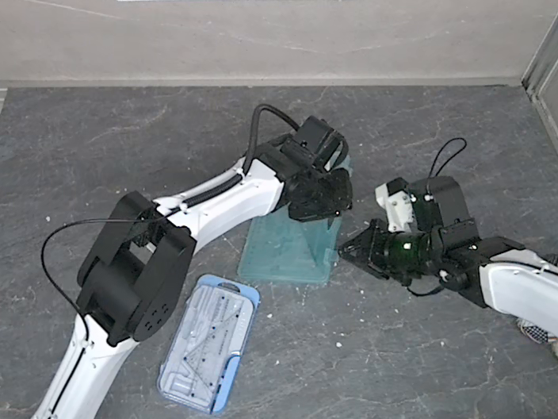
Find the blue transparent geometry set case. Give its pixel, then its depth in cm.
(199, 367), 84.3 cm
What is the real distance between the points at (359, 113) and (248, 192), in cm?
58.1
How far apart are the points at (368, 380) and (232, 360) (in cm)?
20.1
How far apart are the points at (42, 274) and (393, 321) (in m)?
0.576
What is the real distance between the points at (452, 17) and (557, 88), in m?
0.308
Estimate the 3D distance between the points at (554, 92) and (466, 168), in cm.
33.9
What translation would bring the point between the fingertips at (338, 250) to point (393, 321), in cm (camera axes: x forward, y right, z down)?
1.0, 8.8, 11.4
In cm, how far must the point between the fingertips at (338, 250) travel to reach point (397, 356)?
17.8
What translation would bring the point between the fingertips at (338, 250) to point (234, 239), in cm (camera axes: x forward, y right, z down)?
10.1, -16.1, 0.1
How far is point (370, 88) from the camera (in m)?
1.231
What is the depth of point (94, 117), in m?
1.179
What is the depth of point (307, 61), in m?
1.226
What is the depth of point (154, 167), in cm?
110.0
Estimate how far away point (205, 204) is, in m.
0.622
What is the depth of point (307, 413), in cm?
82.2
